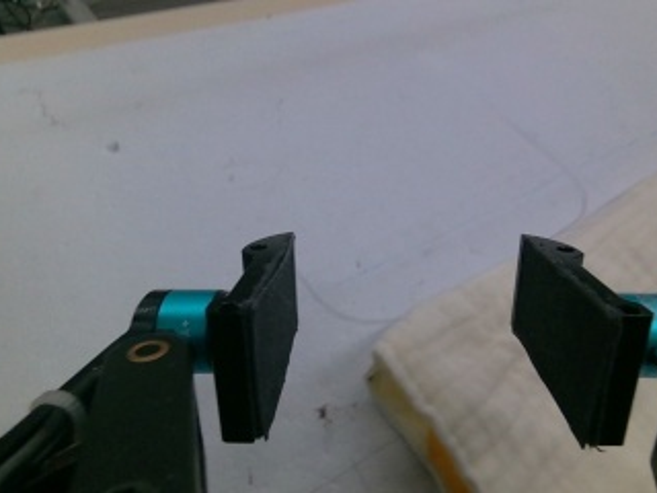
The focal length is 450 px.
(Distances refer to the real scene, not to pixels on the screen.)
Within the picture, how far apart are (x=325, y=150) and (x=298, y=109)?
0.035 metres

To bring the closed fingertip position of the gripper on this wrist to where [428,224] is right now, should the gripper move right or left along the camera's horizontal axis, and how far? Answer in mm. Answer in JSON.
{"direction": "right", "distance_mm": 24}

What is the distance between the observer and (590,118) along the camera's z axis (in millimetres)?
245

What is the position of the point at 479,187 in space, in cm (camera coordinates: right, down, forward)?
(7.1, -2.8, 20.6)

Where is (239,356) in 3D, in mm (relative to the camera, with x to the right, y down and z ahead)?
(-14, 17, 71)

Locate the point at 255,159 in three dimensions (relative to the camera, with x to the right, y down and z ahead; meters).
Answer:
(-0.034, -0.041, 0.212)

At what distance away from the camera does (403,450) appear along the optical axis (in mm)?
133

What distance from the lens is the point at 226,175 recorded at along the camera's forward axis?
0.205 m

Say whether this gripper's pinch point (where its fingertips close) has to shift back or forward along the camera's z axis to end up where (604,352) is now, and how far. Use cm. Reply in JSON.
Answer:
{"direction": "back", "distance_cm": 4.7}

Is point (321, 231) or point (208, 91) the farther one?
point (208, 91)

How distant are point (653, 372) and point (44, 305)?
0.584 feet

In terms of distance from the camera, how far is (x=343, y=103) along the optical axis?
0.243m

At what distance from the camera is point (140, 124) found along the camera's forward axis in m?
0.225

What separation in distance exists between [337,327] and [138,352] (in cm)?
9.8

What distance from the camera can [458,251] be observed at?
18.1 cm

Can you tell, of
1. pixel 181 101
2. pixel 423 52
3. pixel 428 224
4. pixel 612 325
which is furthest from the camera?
pixel 423 52

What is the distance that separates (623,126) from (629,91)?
4.3 cm

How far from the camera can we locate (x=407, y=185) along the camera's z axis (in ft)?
0.671

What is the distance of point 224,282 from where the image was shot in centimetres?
16.9

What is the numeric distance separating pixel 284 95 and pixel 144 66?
0.082 meters

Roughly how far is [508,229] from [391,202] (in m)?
0.053

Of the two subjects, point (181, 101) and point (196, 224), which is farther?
point (181, 101)

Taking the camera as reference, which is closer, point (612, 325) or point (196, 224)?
point (612, 325)

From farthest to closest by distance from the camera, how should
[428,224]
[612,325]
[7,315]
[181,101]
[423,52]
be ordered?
[423,52], [181,101], [428,224], [7,315], [612,325]

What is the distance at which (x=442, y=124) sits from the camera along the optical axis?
235 millimetres

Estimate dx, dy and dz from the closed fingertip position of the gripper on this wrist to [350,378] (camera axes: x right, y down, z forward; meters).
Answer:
(-0.011, 0.036, 0.035)

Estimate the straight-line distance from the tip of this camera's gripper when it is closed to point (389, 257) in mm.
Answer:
66
